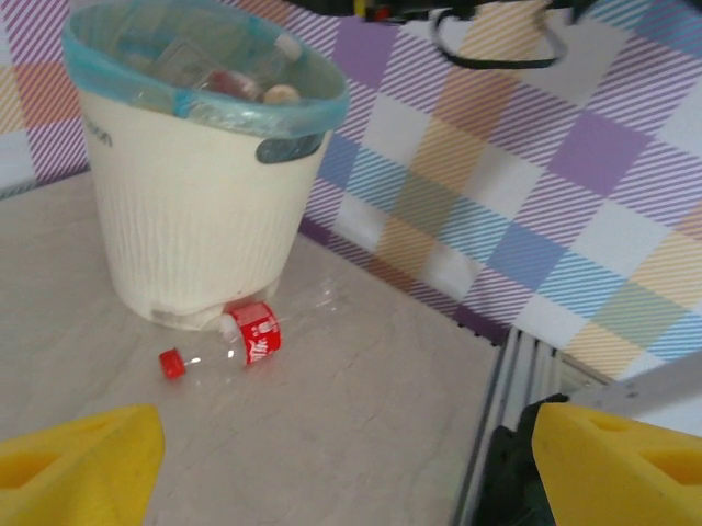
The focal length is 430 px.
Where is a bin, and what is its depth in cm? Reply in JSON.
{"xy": [203, 174], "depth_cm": 37.1}
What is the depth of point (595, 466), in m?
0.07
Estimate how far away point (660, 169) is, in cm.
52.6
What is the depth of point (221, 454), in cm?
42.3
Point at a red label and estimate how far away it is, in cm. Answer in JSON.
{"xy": [257, 322], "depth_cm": 48.9}
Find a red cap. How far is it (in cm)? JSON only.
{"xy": [171, 361], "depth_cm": 45.0}
